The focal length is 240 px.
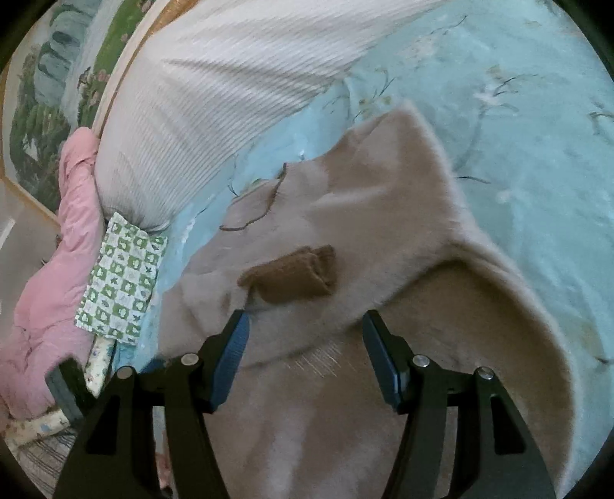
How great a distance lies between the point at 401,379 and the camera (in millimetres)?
67

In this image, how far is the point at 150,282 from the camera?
51.3cm

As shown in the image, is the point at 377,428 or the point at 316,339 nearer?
the point at 377,428

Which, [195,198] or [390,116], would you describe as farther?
[195,198]

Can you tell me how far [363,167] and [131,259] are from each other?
59.1 cm

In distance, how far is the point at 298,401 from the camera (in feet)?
0.48

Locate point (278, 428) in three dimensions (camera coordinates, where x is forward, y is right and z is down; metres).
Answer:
(0.144, -0.020, 0.130)

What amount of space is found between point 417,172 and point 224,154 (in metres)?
0.39

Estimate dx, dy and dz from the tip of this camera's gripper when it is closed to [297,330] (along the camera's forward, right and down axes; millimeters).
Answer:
(34, -7, 16)

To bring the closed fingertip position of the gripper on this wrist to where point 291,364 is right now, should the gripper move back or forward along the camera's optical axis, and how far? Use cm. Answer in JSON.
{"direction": "forward", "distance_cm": 3.6}

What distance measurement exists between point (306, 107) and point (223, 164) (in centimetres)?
20.6

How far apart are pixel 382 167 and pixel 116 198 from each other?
65.1cm

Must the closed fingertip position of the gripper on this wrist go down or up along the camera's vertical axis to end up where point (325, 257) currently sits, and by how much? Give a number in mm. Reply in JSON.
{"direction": "up", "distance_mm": 36}

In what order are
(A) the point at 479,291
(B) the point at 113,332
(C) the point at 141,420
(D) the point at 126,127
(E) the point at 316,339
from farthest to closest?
(B) the point at 113,332 → (D) the point at 126,127 → (E) the point at 316,339 → (A) the point at 479,291 → (C) the point at 141,420

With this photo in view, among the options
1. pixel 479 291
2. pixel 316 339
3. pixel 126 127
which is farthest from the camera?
pixel 126 127

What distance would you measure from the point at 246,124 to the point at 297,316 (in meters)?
0.36

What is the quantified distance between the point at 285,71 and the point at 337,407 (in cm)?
43.9

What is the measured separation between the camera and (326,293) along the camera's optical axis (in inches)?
6.07

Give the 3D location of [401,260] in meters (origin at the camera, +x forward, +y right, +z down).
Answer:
(0.118, 0.051, 0.002)

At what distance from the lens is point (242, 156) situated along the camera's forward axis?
38.7cm

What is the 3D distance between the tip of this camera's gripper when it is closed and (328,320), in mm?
23

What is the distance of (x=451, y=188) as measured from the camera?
0.11 metres

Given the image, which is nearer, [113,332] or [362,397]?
[362,397]

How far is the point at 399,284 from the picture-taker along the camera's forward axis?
12.2 cm

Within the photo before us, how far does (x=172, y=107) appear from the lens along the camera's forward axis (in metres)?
0.33

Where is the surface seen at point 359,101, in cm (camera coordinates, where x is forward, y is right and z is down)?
(24.6, 6.9, -19.5)

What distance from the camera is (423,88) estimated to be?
17.8 cm
